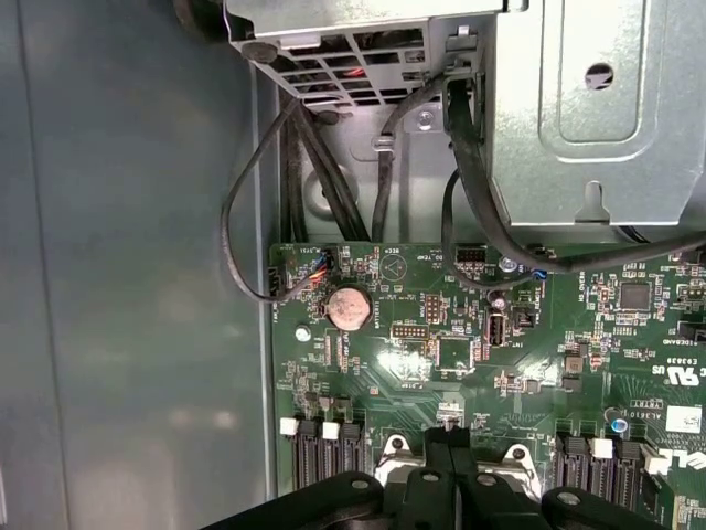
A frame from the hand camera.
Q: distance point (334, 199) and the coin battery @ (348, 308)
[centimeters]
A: 5 cm
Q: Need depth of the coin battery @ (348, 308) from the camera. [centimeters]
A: 20 cm
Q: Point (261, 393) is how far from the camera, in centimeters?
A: 21 cm
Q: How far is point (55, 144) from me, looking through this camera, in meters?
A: 0.10 m
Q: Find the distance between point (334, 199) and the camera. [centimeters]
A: 21 cm
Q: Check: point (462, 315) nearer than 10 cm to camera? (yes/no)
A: No
